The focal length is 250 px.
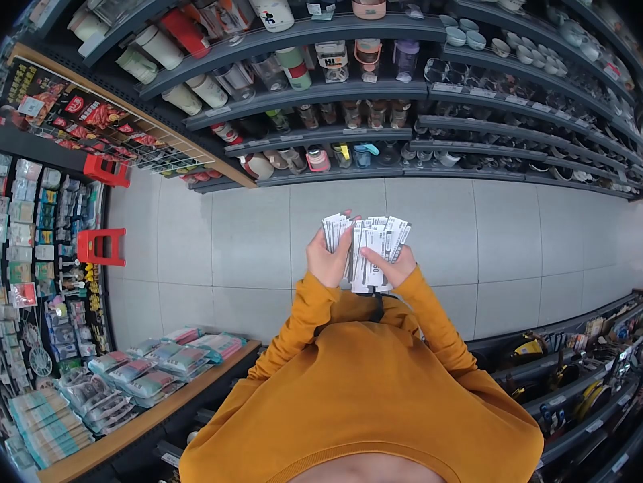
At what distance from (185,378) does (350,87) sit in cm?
130.2

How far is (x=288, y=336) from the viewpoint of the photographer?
38.3 cm

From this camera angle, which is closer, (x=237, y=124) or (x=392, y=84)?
(x=392, y=84)

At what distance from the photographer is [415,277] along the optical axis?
0.39 metres

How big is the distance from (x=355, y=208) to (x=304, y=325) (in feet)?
4.11

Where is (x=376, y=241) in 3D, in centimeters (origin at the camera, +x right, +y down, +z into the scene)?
(8.9, 0.0, 39.4)

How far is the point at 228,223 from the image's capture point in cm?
160.1

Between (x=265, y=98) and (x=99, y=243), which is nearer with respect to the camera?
(x=265, y=98)

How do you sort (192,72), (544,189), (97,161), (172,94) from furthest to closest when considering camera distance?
(97,161), (544,189), (172,94), (192,72)

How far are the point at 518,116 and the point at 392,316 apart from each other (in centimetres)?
96.4

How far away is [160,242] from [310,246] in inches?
74.80

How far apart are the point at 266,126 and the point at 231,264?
1012 mm

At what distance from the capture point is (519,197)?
129.9cm

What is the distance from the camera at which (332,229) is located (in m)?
0.40

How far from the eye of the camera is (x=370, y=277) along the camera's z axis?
41.9cm

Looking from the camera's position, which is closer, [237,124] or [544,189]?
[237,124]

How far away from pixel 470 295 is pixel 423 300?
1289mm

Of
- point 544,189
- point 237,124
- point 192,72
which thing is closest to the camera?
point 192,72

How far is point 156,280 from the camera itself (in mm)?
1773

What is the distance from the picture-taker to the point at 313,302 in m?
0.38

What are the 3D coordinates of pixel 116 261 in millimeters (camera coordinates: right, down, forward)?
(-2001, 178, 1781)

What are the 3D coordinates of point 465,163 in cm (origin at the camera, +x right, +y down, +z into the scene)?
(82.5, -45.1, 119.3)

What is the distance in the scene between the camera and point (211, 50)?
46.1cm
